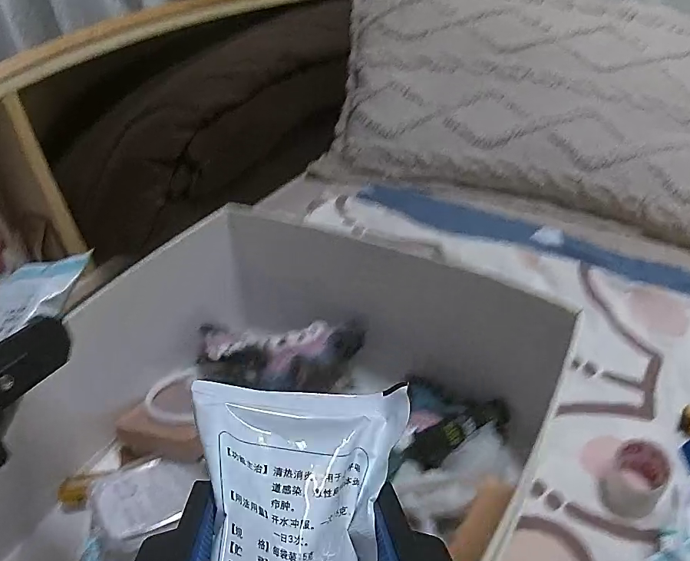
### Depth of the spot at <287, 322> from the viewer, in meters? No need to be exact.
0.37 m

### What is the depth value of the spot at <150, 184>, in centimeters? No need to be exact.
48 cm

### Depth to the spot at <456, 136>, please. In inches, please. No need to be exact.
24 in

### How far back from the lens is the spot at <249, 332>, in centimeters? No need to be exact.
40 cm

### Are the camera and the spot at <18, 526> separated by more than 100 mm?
yes

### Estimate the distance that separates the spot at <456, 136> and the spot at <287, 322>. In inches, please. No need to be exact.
15 in

